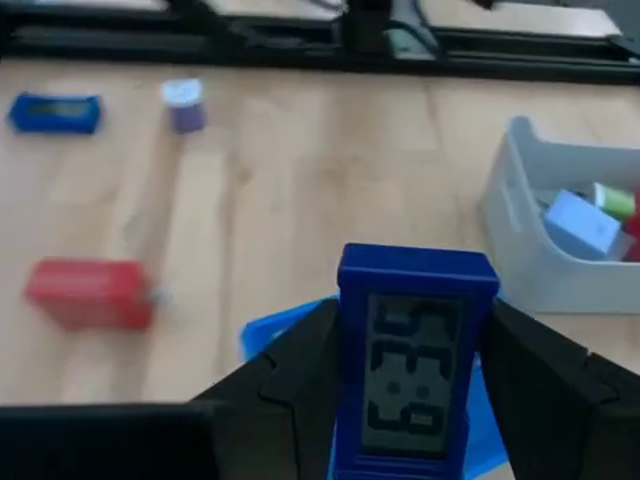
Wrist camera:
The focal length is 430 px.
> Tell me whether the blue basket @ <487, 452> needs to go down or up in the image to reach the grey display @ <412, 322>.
Up.
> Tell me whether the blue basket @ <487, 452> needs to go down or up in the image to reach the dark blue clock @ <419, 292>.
Up.
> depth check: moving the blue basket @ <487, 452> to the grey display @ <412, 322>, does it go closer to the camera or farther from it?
Closer.
